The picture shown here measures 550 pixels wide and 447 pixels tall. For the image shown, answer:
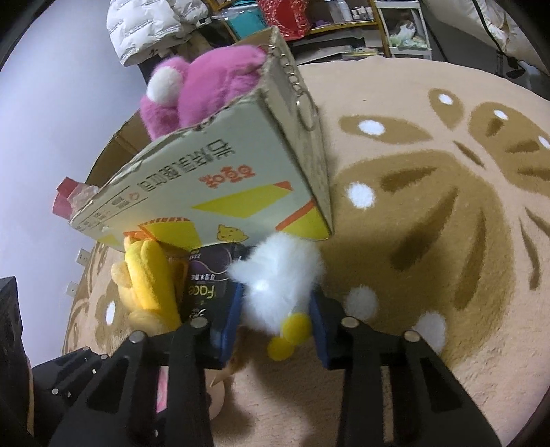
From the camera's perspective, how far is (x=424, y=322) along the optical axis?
0.294 ft

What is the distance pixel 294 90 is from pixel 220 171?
5.9 centimetres

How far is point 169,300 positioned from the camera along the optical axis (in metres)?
0.121

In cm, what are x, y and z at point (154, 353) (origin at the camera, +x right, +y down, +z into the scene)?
(-4.6, 4.8, 6.1)

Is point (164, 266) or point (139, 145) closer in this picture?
point (164, 266)

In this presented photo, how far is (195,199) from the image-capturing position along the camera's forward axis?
10.3 centimetres

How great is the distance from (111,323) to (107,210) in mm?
195

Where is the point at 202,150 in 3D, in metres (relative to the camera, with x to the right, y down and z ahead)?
(-0.027, -0.029, 0.073)

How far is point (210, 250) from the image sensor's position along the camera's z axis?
15.4cm

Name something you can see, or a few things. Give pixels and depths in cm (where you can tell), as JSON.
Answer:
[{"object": "cardboard box", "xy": [220, 186], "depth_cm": 9.3}, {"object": "metal key chain", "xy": [299, 93]}, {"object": "dark packet", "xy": [206, 285], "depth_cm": 14.0}, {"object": "yellow plush", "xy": [148, 275], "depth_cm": 11.3}, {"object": "white fluffy plush", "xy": [275, 282], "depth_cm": 10.1}]

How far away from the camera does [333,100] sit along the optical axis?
22.5 cm

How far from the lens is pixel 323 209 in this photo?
120 mm

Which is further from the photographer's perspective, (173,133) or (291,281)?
(291,281)

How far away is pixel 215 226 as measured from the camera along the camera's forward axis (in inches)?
5.18

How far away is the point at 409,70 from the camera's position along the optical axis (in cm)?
21.1

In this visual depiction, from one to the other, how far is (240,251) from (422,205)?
0.135 meters

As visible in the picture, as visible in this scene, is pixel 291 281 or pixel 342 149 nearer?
pixel 291 281

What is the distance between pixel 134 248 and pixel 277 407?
0.476 ft
